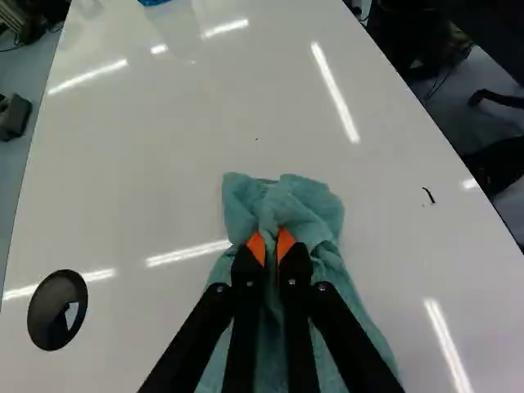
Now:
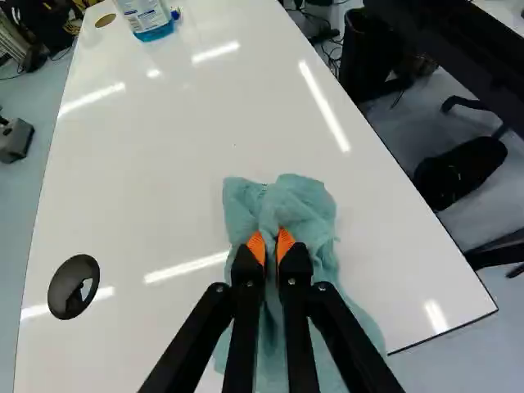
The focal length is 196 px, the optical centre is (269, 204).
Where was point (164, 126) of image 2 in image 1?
[167, 114]
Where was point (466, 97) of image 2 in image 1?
[497, 91]
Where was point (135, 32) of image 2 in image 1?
out of view
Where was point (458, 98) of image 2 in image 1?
[487, 92]
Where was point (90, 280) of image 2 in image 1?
[76, 304]
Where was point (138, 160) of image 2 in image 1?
[136, 155]
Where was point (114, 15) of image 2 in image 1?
out of view
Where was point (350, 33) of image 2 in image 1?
[377, 12]
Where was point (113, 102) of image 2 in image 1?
[108, 82]
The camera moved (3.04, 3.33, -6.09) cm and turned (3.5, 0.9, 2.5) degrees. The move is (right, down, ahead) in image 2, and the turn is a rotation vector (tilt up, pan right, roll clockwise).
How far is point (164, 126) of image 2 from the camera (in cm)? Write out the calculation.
Same point in image 1: (167, 114)
Lens distortion: small
With the camera's turn undone = (167, 114) rotated by (-3.5, -0.9, -2.5) degrees = (162, 132)
Parallax in y = 132 - 126 = 6 px, too small to triangulate
Estimated depth: about 37.3 cm
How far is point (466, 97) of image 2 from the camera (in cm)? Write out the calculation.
Same point in image 1: (497, 91)
Lens distortion: too large to triangulate
Estimated depth: about 123.1 cm
